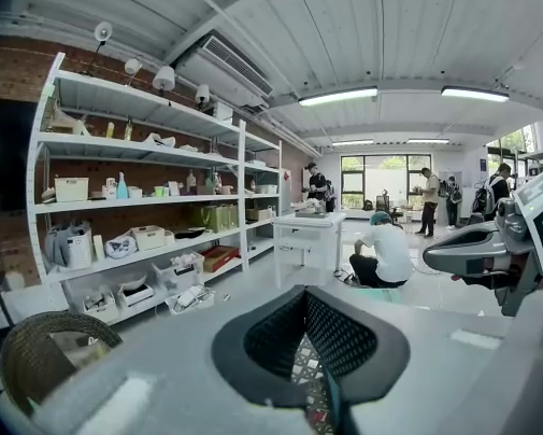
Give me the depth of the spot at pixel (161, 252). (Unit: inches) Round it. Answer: Estimated at 51 inches.
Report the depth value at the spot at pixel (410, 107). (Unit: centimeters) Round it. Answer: Its depth is about 210 centimeters.
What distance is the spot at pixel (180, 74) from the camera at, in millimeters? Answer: The camera is 1543 millimeters from the spot at pixel (180, 74).
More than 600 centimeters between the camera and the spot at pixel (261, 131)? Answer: no
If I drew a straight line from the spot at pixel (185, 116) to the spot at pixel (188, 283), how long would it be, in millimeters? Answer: Around 1589 millimeters.
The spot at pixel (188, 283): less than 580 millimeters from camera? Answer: no
